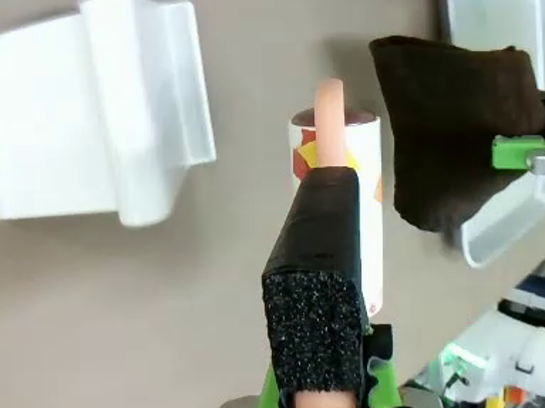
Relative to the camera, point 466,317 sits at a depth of 0.648 m.
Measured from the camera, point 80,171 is 0.254 m away.
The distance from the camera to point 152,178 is 0.238 m.
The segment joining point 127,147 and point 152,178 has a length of 0.019 m.
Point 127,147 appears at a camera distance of 0.231 m.
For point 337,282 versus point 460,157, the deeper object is point 460,157.
